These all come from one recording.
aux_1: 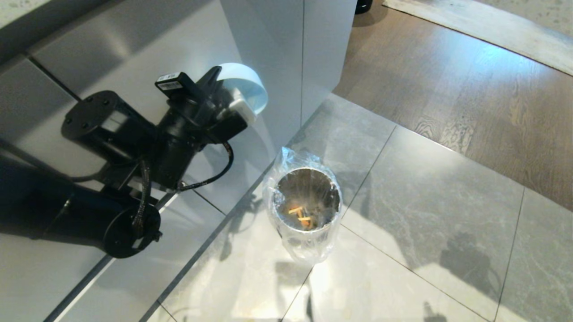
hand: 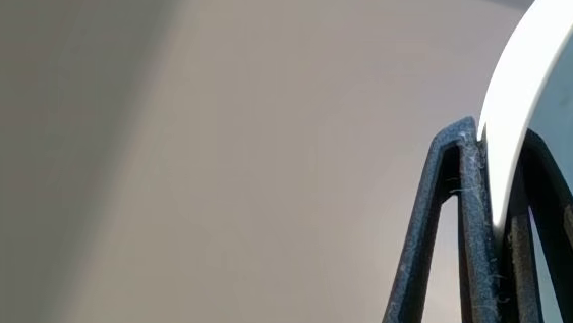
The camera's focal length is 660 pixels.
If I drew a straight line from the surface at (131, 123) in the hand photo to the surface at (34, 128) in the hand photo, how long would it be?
Straight-line distance, the surface at (131, 123) in the hand photo to the surface at (34, 128) in the hand photo: 19 millimetres.
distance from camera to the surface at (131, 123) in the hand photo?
The camera sees the surface at (131, 123) in the hand photo at a depth of 159 millimetres.
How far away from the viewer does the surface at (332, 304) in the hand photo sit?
The z-distance from the camera to the surface at (332, 304) in the hand photo is 148 millimetres.
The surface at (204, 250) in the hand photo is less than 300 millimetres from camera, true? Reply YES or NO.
YES.
